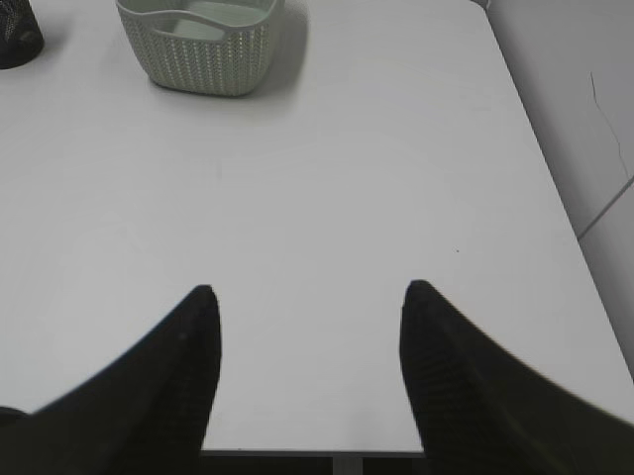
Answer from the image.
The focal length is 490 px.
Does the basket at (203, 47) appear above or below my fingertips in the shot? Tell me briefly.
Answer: The basket at (203, 47) appears above the fingertips in the shot.
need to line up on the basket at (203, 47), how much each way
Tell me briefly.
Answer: About 94 mm to the left and 33 mm up.
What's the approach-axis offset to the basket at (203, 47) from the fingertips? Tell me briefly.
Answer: Around 373 mm to go.
